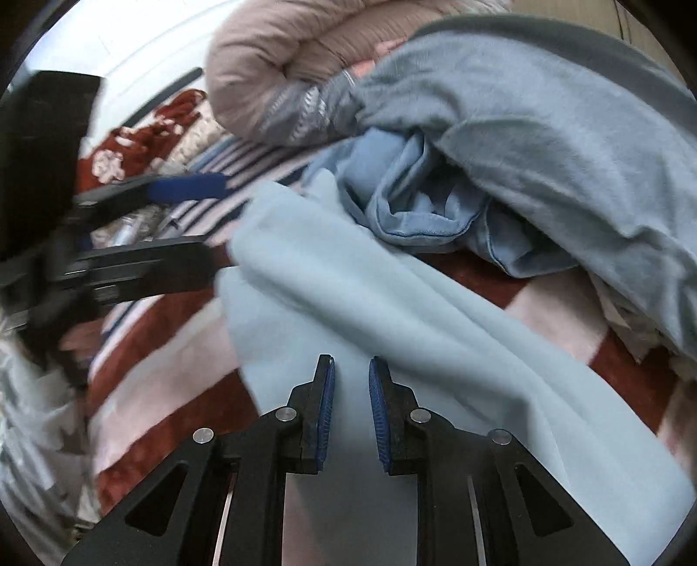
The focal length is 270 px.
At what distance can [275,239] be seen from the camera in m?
0.14

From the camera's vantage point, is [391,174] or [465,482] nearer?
[465,482]

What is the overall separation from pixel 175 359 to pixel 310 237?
0.16m

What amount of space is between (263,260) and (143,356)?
187 mm

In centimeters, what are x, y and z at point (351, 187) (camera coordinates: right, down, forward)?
(0.3, -6.0, 14.1)

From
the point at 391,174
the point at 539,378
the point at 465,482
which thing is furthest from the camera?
the point at 391,174

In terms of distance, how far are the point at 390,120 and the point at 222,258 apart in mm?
197

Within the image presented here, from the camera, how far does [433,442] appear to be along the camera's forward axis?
6.6 centimetres

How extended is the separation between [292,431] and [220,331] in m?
0.14

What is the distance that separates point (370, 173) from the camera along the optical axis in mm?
134

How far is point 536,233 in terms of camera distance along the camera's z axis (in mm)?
123

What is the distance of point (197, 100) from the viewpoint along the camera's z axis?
65.1 centimetres

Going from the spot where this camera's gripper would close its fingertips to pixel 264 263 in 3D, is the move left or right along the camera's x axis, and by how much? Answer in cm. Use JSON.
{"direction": "left", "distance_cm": 4.6}

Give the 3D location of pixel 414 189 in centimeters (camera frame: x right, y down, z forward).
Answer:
(3.6, -5.7, 13.2)

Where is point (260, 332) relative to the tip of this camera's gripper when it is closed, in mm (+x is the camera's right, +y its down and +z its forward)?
(-48, -17, 11)

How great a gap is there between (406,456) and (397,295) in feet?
0.24

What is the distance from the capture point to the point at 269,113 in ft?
0.88

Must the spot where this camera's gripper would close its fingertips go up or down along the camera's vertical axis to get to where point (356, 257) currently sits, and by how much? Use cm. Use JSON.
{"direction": "up", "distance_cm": 5.6}

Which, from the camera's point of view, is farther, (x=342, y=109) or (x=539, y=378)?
(x=342, y=109)

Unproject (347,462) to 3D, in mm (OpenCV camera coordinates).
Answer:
(0, 80, 112)

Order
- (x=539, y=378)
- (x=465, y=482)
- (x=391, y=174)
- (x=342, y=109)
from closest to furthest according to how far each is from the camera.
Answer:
(x=465, y=482) < (x=539, y=378) < (x=391, y=174) < (x=342, y=109)

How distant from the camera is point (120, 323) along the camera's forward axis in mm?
267

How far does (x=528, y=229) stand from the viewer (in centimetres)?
12.4

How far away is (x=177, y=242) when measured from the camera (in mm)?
71

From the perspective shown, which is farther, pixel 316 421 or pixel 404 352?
pixel 404 352

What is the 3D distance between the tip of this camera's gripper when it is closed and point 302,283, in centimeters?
4.8

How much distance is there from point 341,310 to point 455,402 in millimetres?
69
